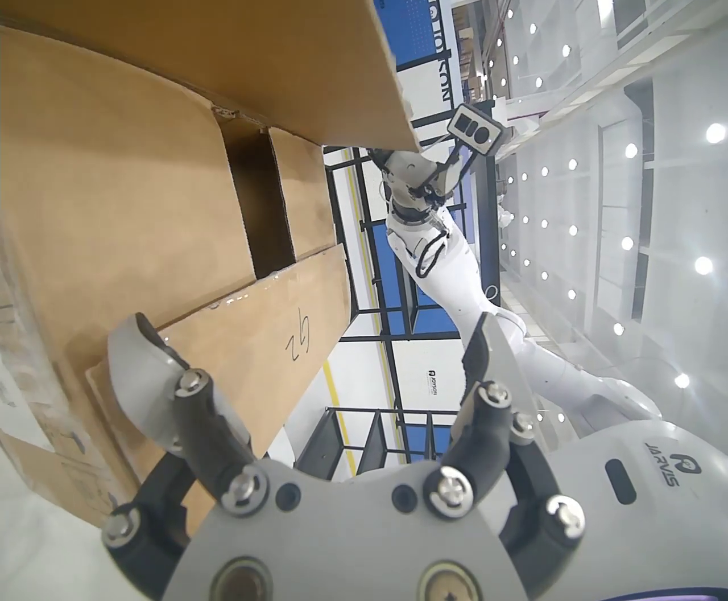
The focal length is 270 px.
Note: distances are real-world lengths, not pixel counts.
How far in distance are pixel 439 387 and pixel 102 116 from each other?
3.89 meters

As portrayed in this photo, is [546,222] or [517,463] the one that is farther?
[546,222]

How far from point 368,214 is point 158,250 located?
10.578 ft

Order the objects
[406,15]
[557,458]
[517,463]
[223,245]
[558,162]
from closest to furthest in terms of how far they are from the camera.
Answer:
[517,463] < [223,245] < [557,458] < [406,15] < [558,162]

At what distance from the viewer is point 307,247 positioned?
278 millimetres

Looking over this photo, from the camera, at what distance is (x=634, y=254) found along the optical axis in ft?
13.54

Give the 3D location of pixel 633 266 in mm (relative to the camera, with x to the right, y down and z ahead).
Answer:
(4696, -638, 4175)

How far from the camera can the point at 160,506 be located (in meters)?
0.07

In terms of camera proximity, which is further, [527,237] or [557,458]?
[527,237]

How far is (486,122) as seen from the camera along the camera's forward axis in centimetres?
31.0

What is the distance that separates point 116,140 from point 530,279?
673.4 cm

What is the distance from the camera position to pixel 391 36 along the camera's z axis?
2446mm

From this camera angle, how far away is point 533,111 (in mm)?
4249

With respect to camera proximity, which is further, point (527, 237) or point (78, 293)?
point (527, 237)

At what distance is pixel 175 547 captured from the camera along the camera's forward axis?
64mm

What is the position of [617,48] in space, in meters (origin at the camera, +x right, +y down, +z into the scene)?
(3.856, -3.670, 3.310)

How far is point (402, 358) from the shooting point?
3.56 metres

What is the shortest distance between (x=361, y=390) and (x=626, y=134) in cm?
555.8

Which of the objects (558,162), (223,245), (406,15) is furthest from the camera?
(558,162)

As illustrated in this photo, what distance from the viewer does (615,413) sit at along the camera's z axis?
46.5 cm

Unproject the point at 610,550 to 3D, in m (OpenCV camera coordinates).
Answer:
(0.308, 0.287, 0.275)

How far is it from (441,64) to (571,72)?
3383mm

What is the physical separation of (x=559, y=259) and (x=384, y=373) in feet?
14.07
